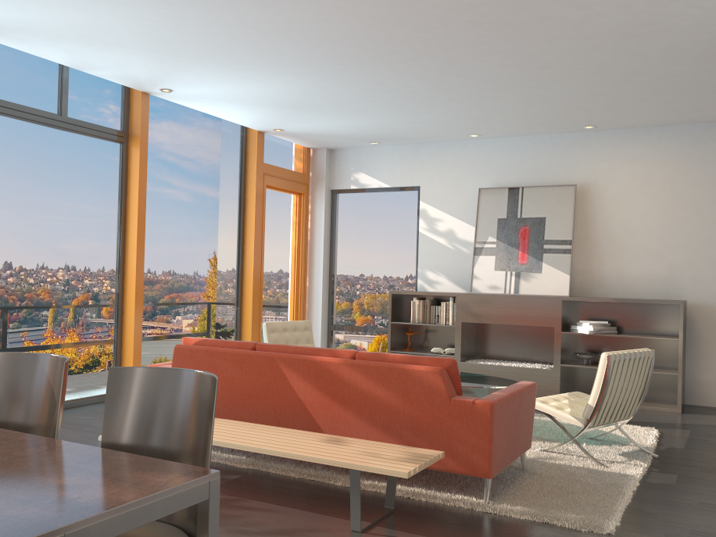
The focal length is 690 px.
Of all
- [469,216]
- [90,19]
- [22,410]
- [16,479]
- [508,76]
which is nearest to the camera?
[16,479]

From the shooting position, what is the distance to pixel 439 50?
555cm

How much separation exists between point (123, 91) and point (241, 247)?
2465 mm

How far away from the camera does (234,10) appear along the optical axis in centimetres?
486

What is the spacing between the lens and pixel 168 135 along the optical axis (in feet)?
25.3

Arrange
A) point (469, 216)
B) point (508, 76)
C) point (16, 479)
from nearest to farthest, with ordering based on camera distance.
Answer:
1. point (16, 479)
2. point (508, 76)
3. point (469, 216)

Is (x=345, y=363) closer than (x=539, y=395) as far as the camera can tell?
Yes

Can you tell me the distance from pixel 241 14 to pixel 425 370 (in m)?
2.85

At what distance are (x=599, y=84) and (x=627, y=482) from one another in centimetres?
365

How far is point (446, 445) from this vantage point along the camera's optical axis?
399 centimetres

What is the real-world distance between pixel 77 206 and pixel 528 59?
4353 millimetres

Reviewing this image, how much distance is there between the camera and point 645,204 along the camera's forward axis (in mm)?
7953

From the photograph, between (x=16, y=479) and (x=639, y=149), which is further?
(x=639, y=149)

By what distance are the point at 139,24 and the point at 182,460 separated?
3.93 metres

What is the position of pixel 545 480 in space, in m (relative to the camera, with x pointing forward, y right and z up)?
(4.42, 1.21, -1.36)

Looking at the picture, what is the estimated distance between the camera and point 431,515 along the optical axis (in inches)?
150

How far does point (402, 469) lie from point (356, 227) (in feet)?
21.7

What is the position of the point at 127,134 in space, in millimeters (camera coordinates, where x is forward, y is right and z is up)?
(7157, -2368, 1379)

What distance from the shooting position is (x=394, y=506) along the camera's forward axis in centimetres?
387

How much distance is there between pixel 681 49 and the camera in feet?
17.6

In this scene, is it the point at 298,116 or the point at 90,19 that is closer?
the point at 90,19

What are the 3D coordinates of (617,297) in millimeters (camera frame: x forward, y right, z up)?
(8064, 3042, -338)

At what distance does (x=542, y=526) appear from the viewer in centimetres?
368
